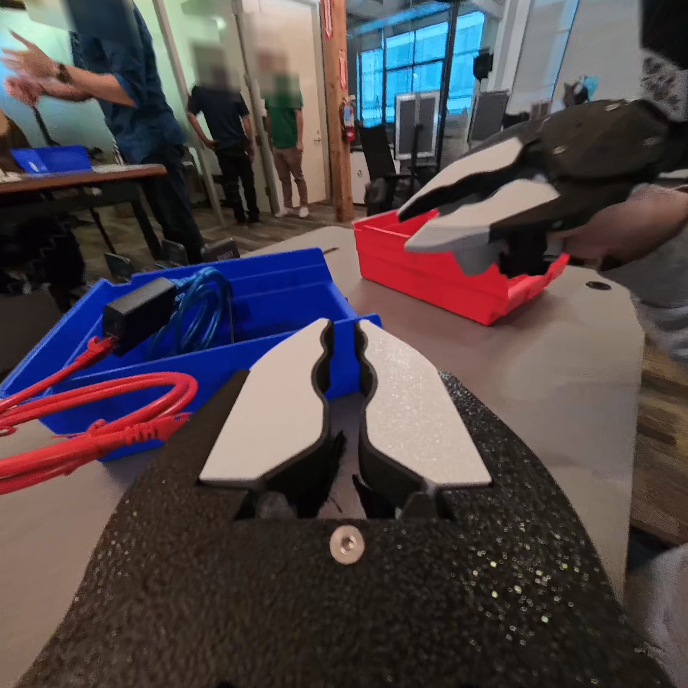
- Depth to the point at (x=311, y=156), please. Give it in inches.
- 183.7 in
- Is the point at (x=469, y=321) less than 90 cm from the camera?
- yes
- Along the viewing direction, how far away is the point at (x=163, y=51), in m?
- 2.937 m
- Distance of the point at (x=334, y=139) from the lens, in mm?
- 3315 mm
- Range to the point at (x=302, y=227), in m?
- 3.708 m
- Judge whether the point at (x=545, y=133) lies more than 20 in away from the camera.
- no
